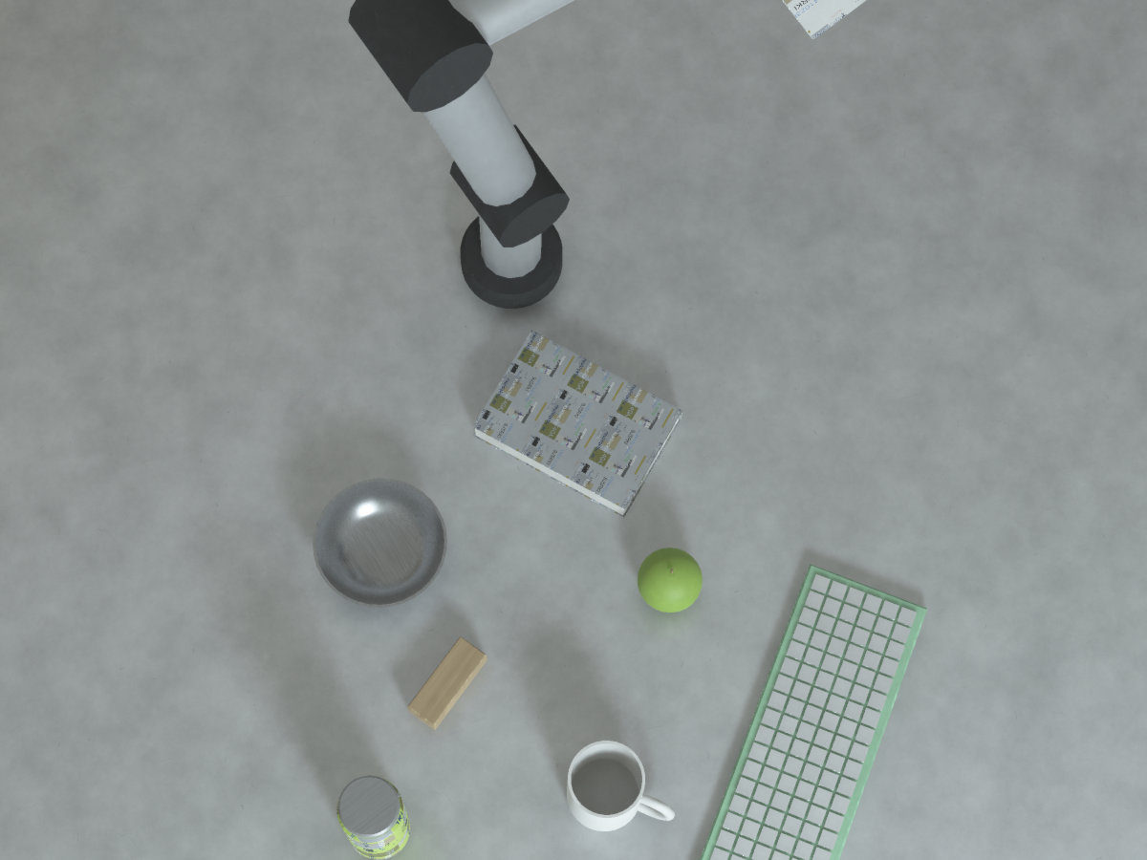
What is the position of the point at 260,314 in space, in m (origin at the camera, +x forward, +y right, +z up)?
(2.396, -0.341, 0.125)

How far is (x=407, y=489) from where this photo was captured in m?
2.30

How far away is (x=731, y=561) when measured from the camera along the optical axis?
231.6 centimetres

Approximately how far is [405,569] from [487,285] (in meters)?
0.32

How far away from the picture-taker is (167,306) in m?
2.40

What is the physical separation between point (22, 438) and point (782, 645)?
83.5cm

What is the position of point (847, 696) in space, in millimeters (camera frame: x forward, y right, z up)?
(2255, 280, -273)

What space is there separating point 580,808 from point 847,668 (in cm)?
32.3

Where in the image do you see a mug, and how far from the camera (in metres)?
(610, 787), 2.234 metres

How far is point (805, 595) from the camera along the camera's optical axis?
7.516 ft

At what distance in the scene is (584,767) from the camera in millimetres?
2240

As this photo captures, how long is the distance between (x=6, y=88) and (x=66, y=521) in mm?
517

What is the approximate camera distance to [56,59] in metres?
2.49

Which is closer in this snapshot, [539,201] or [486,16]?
[486,16]

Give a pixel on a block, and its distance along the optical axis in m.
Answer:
(447, 683), 2.241 m

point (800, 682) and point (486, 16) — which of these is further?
point (800, 682)

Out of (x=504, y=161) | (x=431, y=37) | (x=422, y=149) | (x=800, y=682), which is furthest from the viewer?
(x=422, y=149)

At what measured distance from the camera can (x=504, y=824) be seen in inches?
87.59

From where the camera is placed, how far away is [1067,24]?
2525mm
